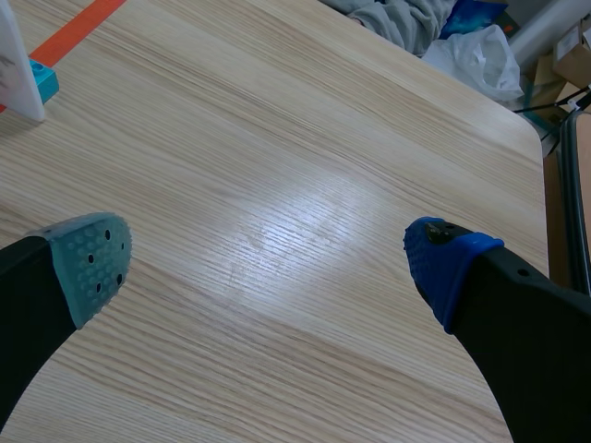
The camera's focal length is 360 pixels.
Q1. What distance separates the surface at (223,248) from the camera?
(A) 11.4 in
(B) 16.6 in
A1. (A) 11.4 in

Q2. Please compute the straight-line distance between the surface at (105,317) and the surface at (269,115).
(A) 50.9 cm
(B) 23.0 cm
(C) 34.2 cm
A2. (B) 23.0 cm

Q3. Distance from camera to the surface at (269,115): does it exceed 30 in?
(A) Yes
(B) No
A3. (B) No

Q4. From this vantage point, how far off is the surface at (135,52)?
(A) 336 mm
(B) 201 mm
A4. (A) 336 mm

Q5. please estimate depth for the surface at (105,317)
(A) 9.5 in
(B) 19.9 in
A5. (A) 9.5 in

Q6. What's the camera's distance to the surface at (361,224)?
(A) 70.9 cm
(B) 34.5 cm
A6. (B) 34.5 cm

